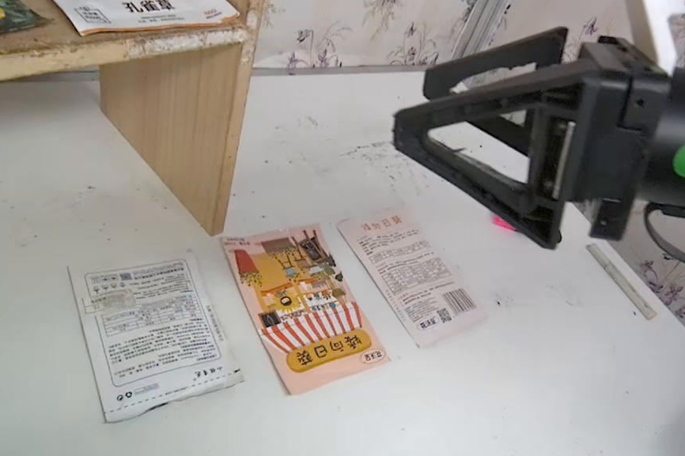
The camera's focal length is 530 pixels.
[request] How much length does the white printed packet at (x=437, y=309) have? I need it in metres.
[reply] 0.167 meters
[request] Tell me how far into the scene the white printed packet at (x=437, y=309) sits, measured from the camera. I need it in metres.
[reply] 0.595 meters
